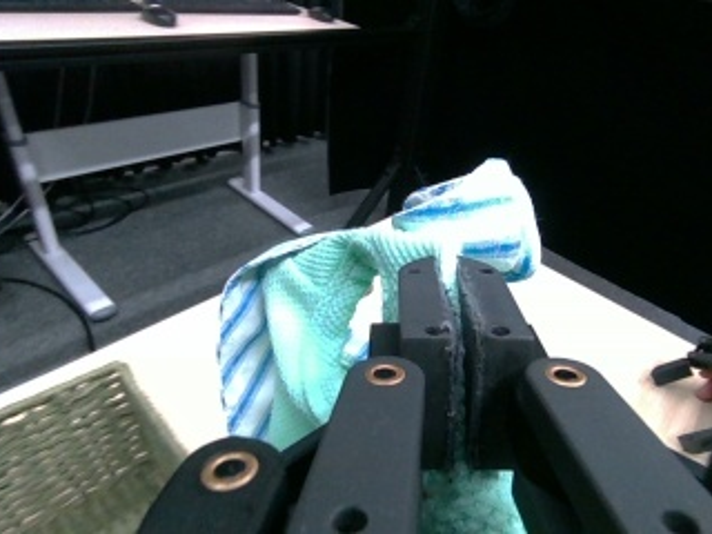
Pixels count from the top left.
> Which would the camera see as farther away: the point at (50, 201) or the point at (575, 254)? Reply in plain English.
When the point at (50, 201) and the point at (575, 254) are compared by camera distance, the farther is the point at (50, 201).
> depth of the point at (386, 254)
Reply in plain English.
The range from the camera to the point at (386, 254) is 0.4 ft.
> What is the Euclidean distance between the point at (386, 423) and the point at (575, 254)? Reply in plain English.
The vector from the point at (386, 423) to the point at (575, 254) has a length of 4.8 ft.
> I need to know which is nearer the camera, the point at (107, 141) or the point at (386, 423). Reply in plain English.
Depth-wise, of the point at (107, 141) and the point at (386, 423), the nearer is the point at (386, 423).
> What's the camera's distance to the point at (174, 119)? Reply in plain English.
The distance between the lens and the point at (174, 119) is 5.7 ft.
